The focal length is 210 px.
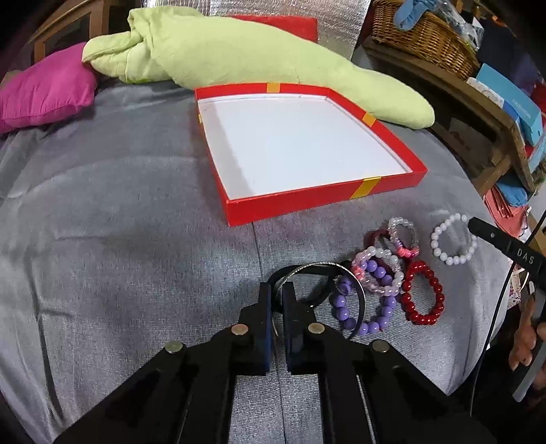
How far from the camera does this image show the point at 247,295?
0.135 metres

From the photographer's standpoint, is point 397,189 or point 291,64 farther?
point 291,64

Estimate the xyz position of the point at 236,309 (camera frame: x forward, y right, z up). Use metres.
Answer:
(0.128, -0.024, -0.048)

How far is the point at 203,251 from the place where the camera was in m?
0.146

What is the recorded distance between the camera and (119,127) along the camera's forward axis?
243mm

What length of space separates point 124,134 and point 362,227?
34.0 cm

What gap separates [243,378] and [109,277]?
11.9 centimetres

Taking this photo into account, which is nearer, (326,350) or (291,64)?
(326,350)

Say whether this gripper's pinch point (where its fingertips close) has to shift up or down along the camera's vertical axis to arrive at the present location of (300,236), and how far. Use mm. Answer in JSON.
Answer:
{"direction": "up", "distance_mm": 33}

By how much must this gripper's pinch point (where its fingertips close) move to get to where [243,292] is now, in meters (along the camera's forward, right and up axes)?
(0.005, -0.019, -0.004)

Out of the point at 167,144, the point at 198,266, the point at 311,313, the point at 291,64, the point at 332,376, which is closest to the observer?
the point at 332,376

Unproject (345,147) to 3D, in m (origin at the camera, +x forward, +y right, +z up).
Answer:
(0.253, 0.098, 0.116)

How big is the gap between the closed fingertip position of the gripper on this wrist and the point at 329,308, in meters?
0.045

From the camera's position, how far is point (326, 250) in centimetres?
16.3

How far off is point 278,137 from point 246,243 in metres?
0.154

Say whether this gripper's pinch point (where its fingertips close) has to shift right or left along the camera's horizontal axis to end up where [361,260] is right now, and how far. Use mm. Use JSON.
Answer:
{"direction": "right", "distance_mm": 65}

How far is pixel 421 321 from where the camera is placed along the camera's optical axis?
132mm

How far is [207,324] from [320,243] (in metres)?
0.105

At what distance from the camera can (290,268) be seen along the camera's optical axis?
146 mm

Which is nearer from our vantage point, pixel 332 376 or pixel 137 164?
pixel 332 376

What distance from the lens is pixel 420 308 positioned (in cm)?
14.5

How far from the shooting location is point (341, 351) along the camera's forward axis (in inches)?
2.53

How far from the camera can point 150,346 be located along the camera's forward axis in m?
0.103

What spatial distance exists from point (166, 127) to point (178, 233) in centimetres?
19.5

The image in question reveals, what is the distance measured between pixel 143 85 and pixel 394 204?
49.9cm

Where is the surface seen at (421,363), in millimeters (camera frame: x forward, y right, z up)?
(118, 126, -109)

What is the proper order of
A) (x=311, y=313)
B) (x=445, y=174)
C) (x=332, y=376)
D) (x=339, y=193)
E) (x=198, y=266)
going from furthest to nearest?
1. (x=445, y=174)
2. (x=339, y=193)
3. (x=198, y=266)
4. (x=311, y=313)
5. (x=332, y=376)
